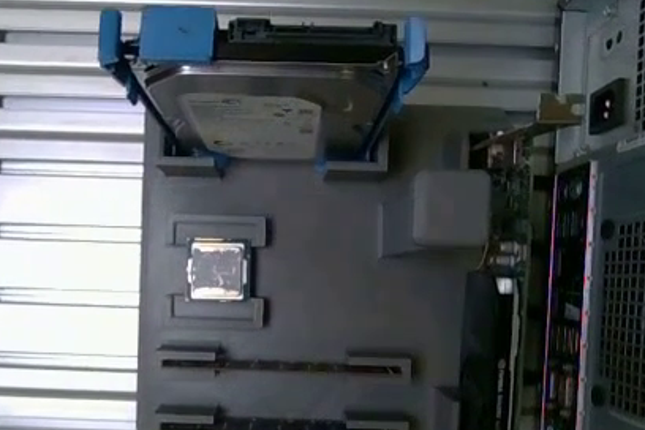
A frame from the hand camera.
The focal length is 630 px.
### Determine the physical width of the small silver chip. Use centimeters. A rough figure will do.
Best guess: 4 centimetres.

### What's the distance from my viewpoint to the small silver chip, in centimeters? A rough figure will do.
That's 36 centimetres.

